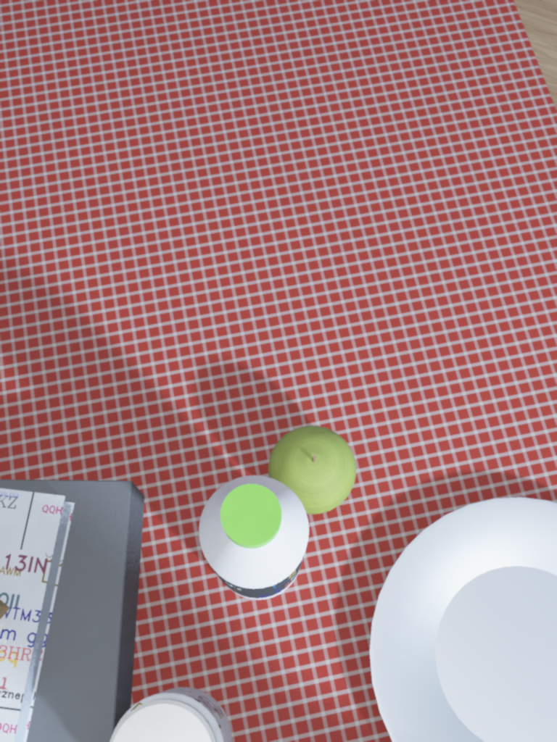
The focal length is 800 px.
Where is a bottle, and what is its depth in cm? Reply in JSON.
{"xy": [254, 535], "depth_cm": 38.6}
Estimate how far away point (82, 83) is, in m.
0.680
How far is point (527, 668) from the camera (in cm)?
52.2
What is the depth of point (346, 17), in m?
0.704
